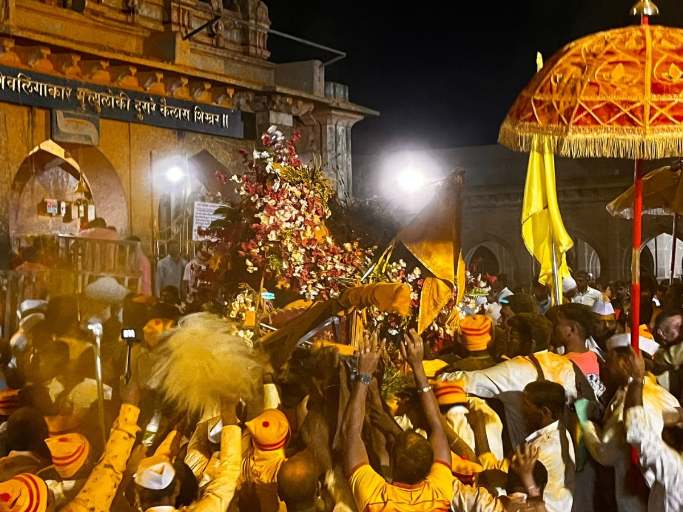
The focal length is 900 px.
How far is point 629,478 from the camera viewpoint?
15.8ft

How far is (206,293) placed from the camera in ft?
20.6

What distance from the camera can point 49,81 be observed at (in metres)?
12.4

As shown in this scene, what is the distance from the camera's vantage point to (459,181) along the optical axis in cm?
580

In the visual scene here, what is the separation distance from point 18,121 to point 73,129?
795 mm

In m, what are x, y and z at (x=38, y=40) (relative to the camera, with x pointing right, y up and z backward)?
(-4.06, 2.89, -12.00)

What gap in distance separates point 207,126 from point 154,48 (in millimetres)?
1566

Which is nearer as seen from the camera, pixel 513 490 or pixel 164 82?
pixel 513 490

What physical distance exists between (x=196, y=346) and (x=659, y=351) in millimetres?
2870

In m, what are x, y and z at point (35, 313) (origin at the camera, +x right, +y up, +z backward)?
(-2.43, -0.45, -7.10)

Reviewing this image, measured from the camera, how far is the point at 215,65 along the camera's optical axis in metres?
15.3

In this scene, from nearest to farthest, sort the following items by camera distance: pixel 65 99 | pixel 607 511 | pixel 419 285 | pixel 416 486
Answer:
pixel 416 486, pixel 607 511, pixel 419 285, pixel 65 99

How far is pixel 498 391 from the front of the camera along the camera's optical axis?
531 centimetres

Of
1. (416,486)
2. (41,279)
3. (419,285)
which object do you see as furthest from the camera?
(41,279)

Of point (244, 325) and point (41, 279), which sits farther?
point (41, 279)

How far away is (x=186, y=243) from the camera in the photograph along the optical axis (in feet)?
47.1

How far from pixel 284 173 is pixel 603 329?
8.24 feet

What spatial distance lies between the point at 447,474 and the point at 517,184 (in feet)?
56.3

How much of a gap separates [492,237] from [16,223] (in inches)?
461

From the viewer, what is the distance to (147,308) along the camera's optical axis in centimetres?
716

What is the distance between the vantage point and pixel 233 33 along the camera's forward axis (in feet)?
51.6

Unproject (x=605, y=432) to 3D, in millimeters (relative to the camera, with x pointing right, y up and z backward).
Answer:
(1420, -951, -4816)

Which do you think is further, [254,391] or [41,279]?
[41,279]
